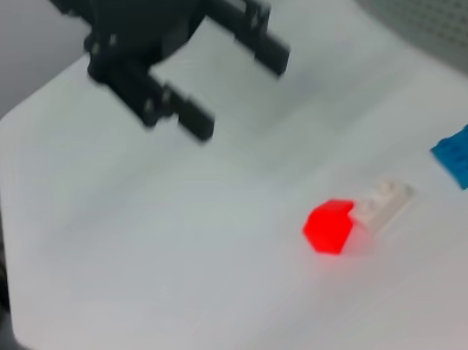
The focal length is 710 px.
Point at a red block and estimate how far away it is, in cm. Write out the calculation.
Position in the image: (328, 226)
Endpoints: (316, 251), (342, 199)
Apparent span = √((342 - 316)² + (251 - 199)²) = 58 px
Real span ≈ 3.3 cm
Depth = focal length · real span / apparent span = 710 · 3.3 / 58 = 40.4 cm
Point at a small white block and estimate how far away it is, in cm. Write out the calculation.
Position in the image: (373, 213)
Endpoints: (361, 224), (401, 184)
Apparent span = √((401 - 361)² + (224 - 184)²) = 57 px
Real span ≈ 3.2 cm
Depth = focal length · real span / apparent span = 710 · 3.2 / 57 = 39.9 cm
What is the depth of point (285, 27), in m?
0.605
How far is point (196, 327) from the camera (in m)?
0.412
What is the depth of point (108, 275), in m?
0.494
